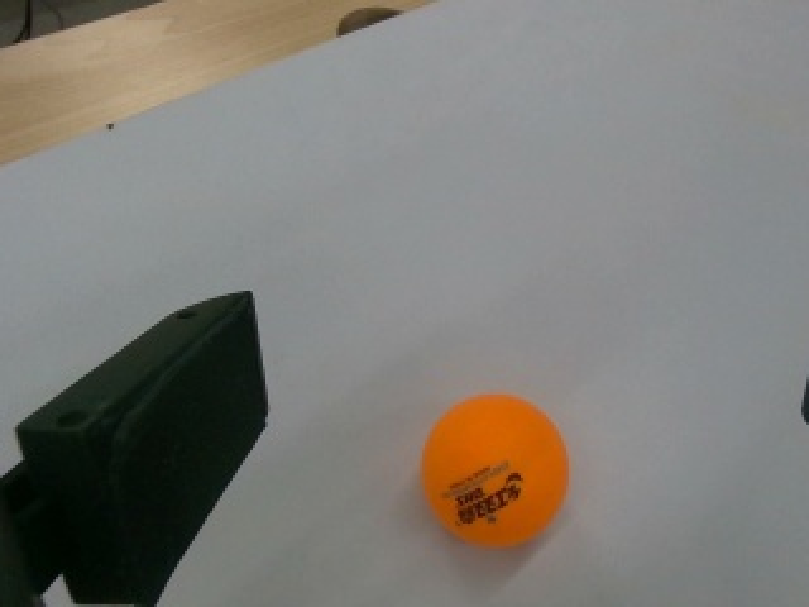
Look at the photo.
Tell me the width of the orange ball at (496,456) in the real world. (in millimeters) about 37 mm
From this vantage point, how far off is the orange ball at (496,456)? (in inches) about 5.2 in
